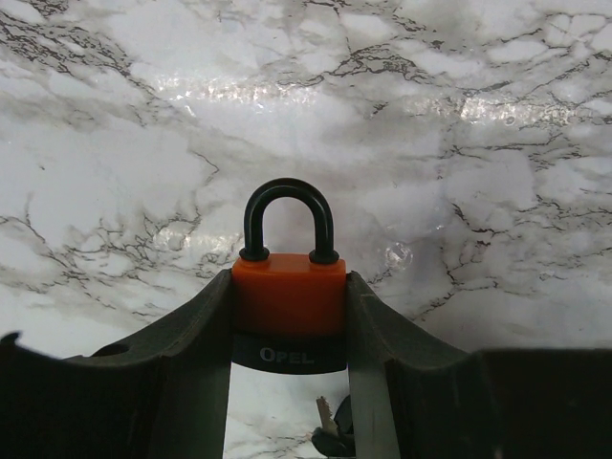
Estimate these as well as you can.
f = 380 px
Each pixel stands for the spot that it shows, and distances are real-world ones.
Euclidean pixel (x=295, y=174)–pixel (x=51, y=230)	13.7 cm.
extra camera distance pixel (x=333, y=414) compared to pixel (x=295, y=174)	3.7 cm.
estimated depth of pixel (x=533, y=173)	17.7 cm.
pixel (x=126, y=173)–pixel (x=569, y=230) distance	22.3 cm.
